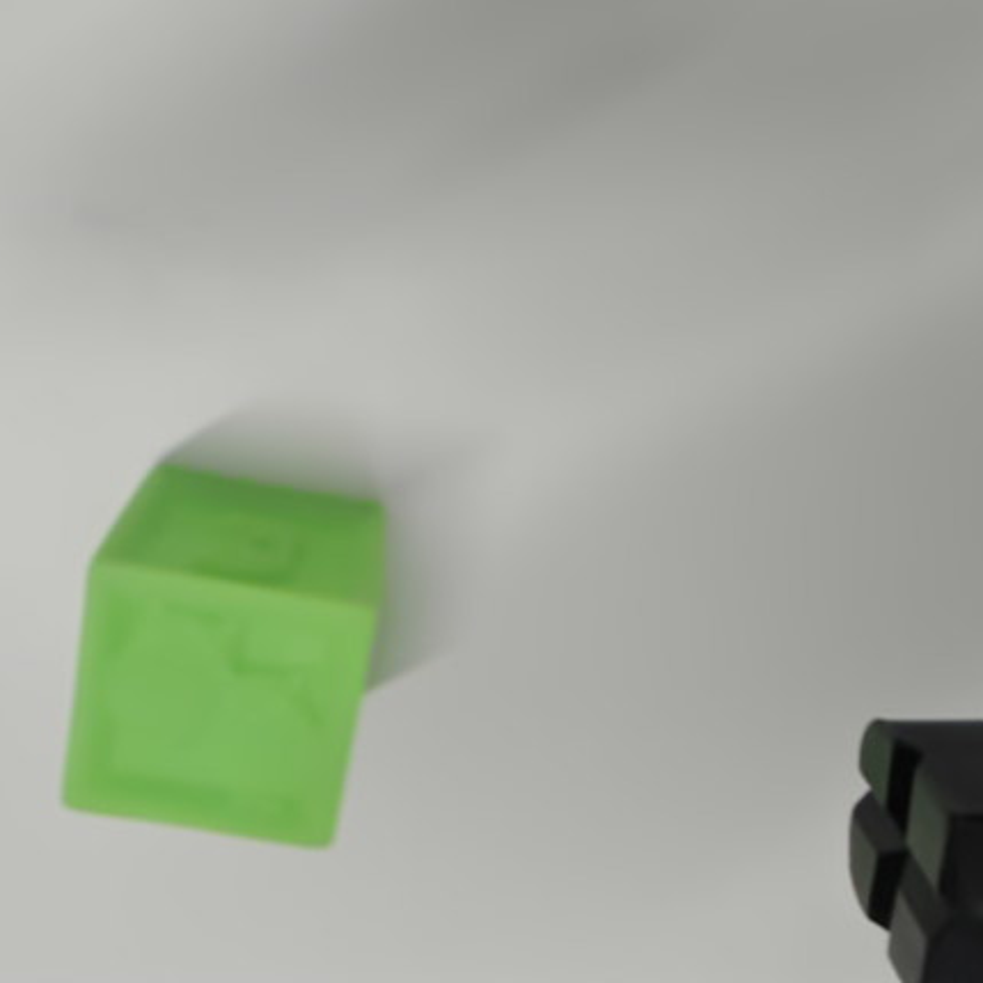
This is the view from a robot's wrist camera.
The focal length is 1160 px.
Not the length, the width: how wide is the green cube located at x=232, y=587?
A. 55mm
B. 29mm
A.
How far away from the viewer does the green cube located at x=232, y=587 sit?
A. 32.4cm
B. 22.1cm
B.
